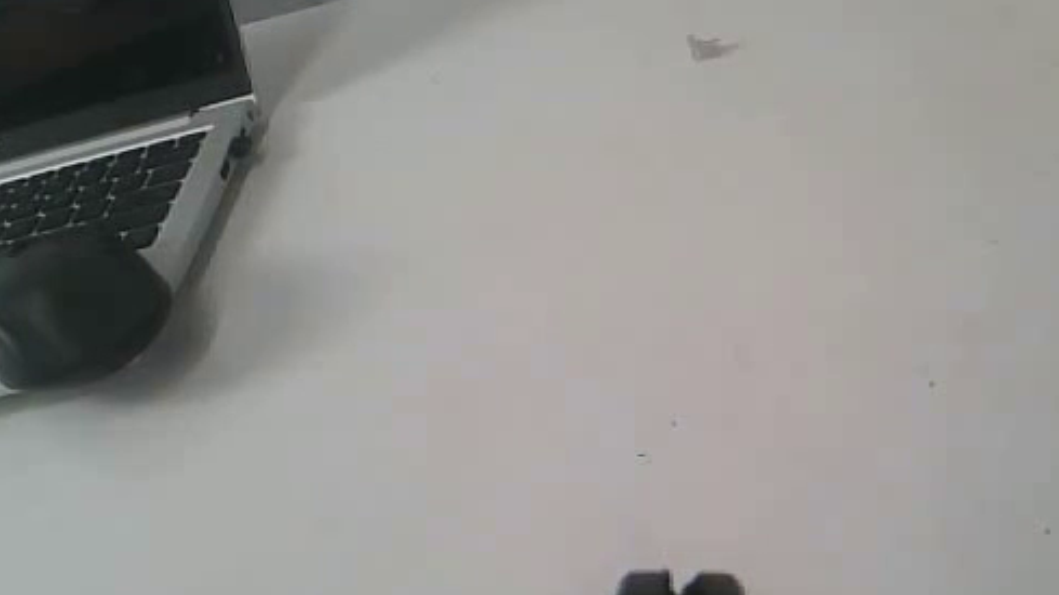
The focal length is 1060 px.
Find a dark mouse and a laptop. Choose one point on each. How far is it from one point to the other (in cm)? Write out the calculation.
Dark mouse: at (70, 310), depth ≈ 31.6 cm
Laptop: at (118, 111), depth ≈ 44.2 cm
Gap across the image ≈ 10.1 cm
Depth gap = 44.2 − 31.6 = 12.6 cm
Total distance = √(gap across the image² + depth gap²) = √(10.1² + 12.6²) = 16.1 cm
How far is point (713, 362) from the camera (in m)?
0.296
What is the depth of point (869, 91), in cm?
39.1
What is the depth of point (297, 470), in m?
0.301
